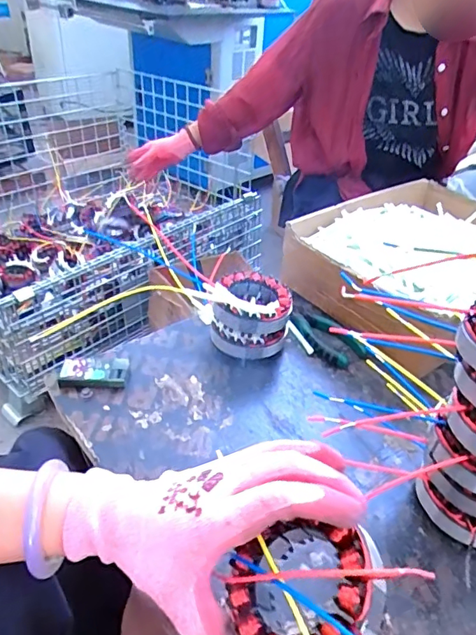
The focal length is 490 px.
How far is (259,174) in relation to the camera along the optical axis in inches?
80.43

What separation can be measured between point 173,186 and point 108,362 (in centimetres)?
113.3

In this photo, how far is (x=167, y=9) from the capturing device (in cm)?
156.2

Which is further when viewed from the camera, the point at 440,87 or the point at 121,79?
the point at 121,79

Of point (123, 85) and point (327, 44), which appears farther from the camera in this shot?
point (123, 85)

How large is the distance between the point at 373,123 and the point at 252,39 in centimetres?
105.4

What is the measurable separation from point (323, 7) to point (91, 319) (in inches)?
30.98

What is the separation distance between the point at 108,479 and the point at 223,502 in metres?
0.092

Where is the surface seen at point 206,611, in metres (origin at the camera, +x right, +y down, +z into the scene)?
(-0.017, 0.158, 0.264)

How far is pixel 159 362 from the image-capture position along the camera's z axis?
53.7cm

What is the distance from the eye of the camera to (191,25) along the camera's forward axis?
1545 mm

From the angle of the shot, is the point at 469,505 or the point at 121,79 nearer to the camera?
the point at 469,505

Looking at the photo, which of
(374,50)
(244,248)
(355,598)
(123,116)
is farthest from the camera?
(123,116)

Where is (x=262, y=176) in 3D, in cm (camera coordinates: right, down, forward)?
(10.2, -59.6, 205.6)

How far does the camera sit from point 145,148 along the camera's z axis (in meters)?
1.130

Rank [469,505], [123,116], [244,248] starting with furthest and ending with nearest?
[123,116], [244,248], [469,505]

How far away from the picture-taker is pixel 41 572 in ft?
1.008

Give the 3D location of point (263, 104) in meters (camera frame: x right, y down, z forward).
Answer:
(0.054, -0.447, 1.020)

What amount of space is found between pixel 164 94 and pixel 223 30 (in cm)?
41.1

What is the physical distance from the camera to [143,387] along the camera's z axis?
0.503 meters

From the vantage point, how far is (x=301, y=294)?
0.619m

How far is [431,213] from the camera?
2.439ft

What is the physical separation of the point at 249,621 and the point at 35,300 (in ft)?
2.883
